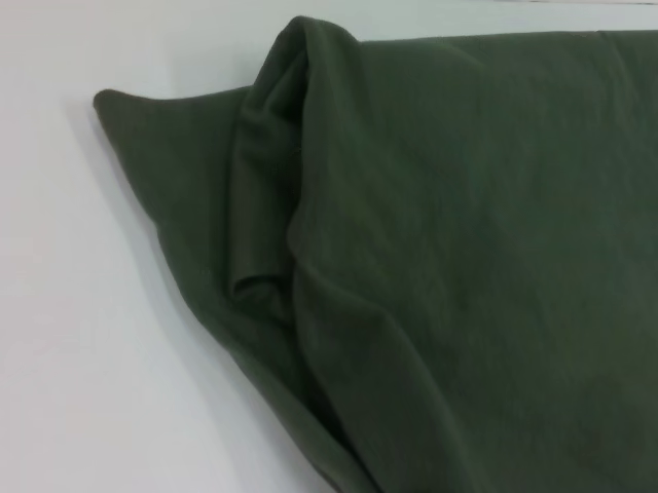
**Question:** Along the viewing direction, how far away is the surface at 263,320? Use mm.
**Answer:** Close to 225 millimeters.

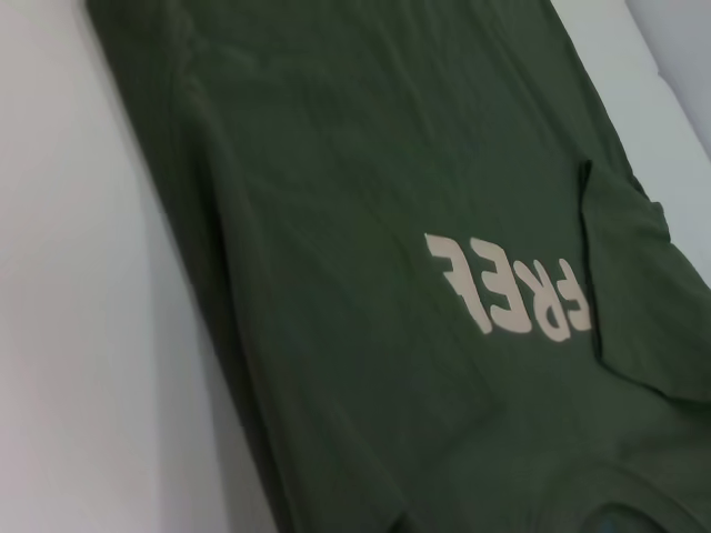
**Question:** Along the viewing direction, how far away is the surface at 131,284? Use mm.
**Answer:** Close to 213 millimeters.

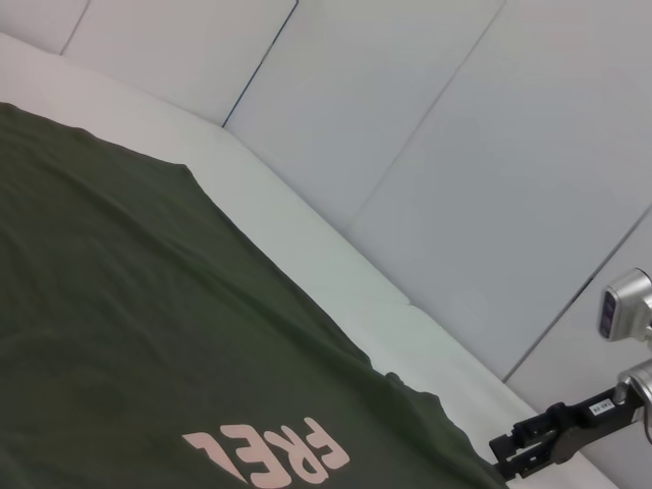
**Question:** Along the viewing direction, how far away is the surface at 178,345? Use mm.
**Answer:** Close to 461 millimeters.

